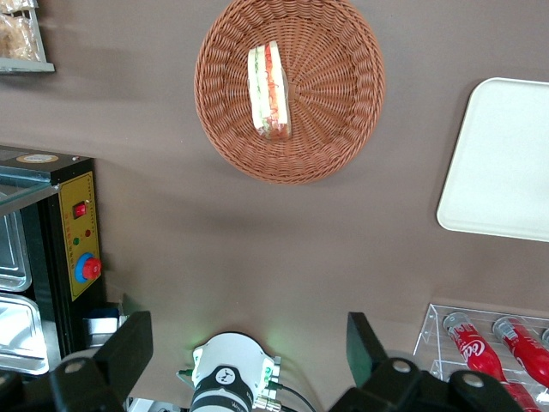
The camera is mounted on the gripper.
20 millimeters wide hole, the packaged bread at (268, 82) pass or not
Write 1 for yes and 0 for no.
0

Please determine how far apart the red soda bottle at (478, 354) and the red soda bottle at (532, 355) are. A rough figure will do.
95 millimeters

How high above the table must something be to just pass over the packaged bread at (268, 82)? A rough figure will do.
125 millimeters

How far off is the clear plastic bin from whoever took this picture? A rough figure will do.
726 millimeters

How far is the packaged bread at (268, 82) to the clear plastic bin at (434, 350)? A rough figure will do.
657 millimeters

